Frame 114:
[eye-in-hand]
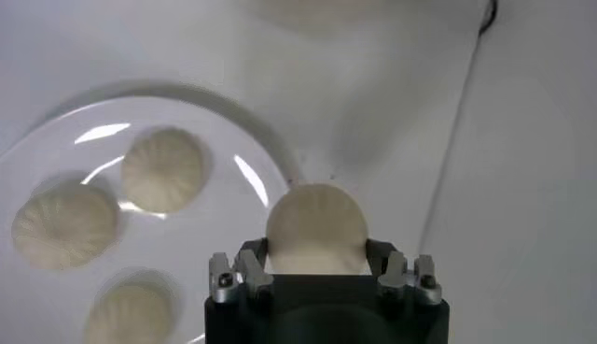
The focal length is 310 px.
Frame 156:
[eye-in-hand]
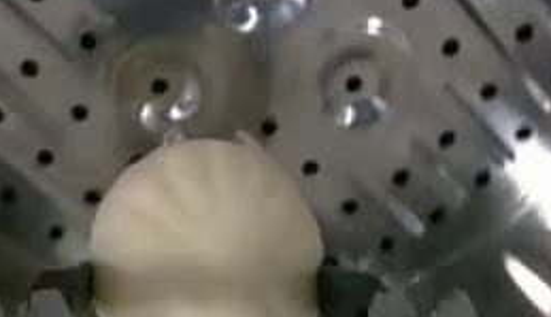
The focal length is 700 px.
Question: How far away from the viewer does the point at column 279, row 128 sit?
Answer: Approximately 10.5 inches.

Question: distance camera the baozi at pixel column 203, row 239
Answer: Close to 8.7 inches.

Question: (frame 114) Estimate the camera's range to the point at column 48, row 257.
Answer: Looks like 12.8 inches.

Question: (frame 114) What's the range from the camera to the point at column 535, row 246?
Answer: Roughly 10.8 inches.

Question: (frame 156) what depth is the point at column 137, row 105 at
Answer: It's about 10.0 inches away.

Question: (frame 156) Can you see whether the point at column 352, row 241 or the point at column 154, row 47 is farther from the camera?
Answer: The point at column 352, row 241, by depth.

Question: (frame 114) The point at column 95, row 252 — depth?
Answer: 13.2 inches, roughly.

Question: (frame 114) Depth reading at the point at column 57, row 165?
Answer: Somewhere near 12.4 inches.

